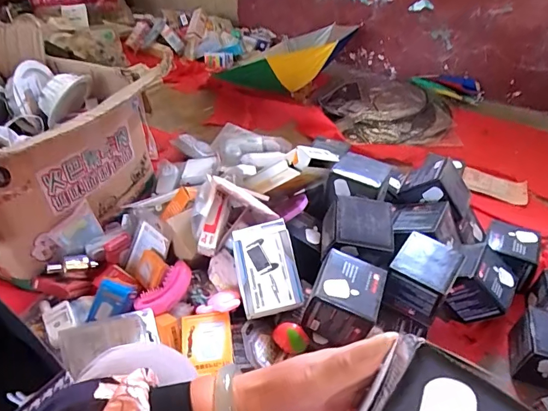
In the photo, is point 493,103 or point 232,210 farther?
point 493,103

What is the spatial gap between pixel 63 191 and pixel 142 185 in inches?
11.17

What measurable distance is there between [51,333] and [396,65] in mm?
1582

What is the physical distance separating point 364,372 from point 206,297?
653mm

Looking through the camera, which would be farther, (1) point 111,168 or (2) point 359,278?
(1) point 111,168

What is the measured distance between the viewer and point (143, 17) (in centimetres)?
220.6

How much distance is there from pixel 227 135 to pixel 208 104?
574mm

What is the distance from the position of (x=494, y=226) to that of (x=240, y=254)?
25.01 inches

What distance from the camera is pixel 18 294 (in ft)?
3.44

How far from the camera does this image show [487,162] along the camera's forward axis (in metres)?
1.41

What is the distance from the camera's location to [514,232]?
103.1cm

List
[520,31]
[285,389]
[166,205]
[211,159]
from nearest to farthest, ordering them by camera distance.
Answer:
[285,389], [166,205], [211,159], [520,31]

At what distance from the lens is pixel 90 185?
1052 millimetres

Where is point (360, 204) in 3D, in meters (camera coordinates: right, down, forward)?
(0.175, -0.002, 0.876)

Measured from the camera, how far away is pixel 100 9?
7.938 ft

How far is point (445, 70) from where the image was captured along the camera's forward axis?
5.628ft

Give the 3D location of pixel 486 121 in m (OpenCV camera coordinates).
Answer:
(0.799, -0.315, 1.621)

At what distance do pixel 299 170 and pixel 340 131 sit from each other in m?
0.57

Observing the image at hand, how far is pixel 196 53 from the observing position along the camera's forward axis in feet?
6.49

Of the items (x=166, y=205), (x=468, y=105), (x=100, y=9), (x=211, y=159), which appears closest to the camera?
(x=166, y=205)

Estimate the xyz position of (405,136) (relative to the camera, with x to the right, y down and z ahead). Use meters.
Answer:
(0.452, -0.236, 1.486)

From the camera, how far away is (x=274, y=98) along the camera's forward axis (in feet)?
5.53

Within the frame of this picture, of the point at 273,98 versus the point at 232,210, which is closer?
the point at 232,210
